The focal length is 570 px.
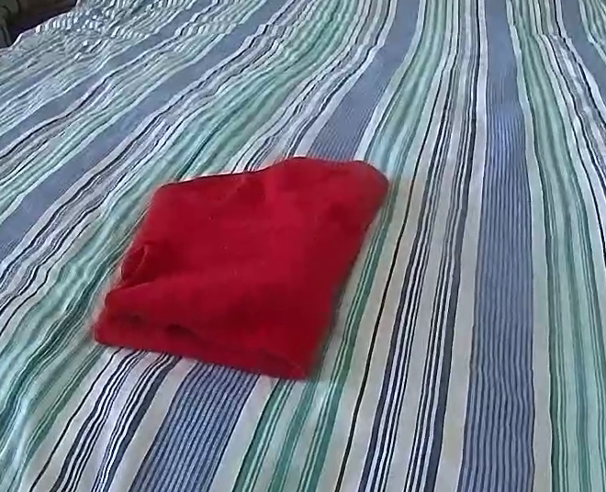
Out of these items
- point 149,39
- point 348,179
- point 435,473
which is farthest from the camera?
point 149,39

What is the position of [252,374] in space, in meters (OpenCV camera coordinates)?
(-0.036, 0.093, 0.402)

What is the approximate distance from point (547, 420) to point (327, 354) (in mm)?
170

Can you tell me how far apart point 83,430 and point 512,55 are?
3.285 feet

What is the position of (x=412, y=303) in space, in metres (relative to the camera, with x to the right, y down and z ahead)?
(0.089, 0.045, 0.458)

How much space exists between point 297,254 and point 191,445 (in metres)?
0.193

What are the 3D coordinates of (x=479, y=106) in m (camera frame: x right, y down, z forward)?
(0.256, -0.219, 0.798)

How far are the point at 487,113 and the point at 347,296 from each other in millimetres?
452

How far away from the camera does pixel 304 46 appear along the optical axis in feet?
3.534

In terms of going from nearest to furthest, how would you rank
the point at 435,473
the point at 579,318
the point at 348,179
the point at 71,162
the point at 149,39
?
the point at 435,473, the point at 579,318, the point at 348,179, the point at 71,162, the point at 149,39

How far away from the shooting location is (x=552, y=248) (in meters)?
0.518

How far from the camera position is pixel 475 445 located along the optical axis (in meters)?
0.349

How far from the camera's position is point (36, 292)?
508 mm

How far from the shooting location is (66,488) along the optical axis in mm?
333

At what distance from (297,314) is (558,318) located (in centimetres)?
22.1

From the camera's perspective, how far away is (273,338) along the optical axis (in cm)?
40.8

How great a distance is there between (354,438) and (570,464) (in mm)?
154

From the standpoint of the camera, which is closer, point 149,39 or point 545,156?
point 545,156

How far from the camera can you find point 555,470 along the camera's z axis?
1.099ft

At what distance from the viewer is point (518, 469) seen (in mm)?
336

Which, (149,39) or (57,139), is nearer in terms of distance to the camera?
(57,139)

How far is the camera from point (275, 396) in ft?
1.257
